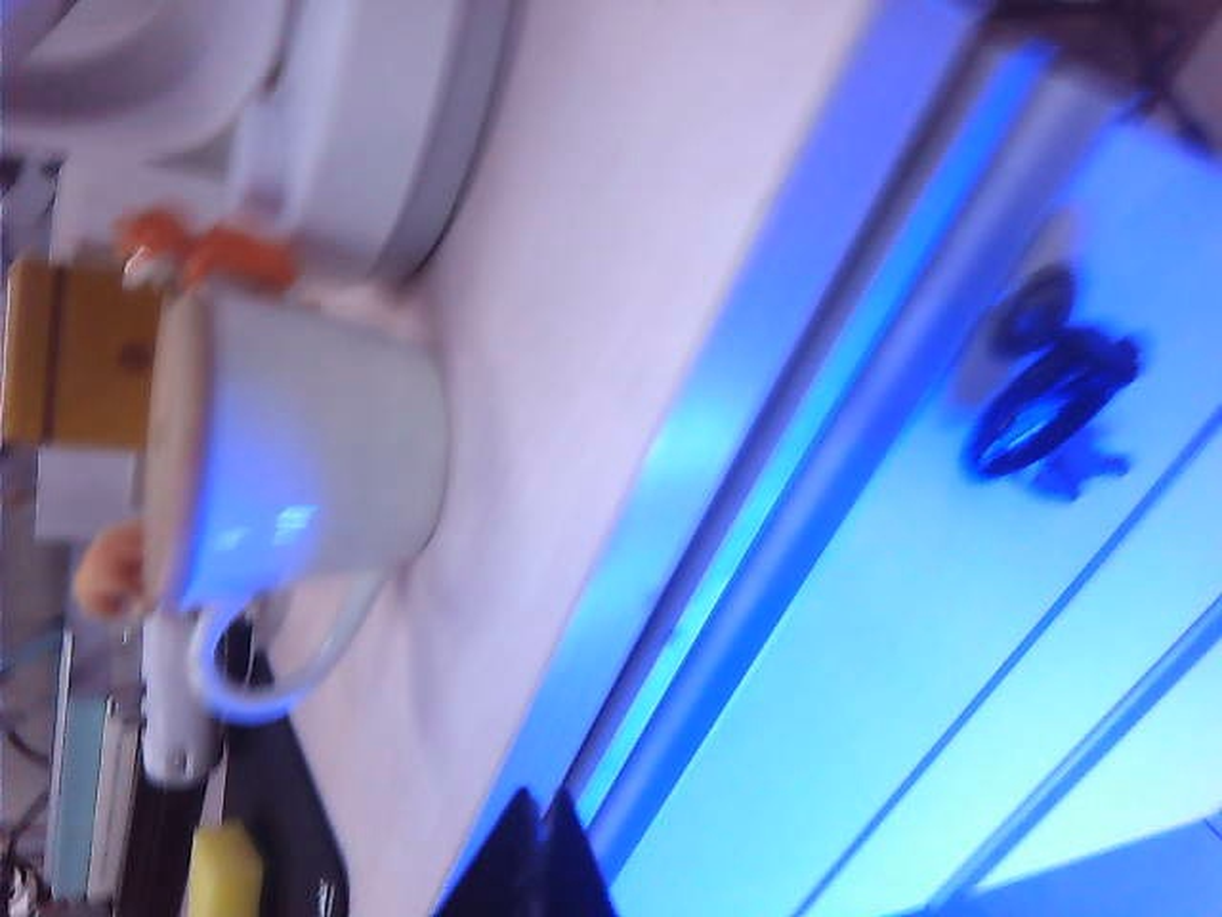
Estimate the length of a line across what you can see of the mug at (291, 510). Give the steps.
True size ≈ 12.9 cm
Edge pixels: (273, 717), (309, 312)
Apparent size = √((309 - 273)² + (717 - 312)²) = 407 px
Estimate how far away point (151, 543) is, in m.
0.282
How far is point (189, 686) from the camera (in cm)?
49.6
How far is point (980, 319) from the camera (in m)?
0.191
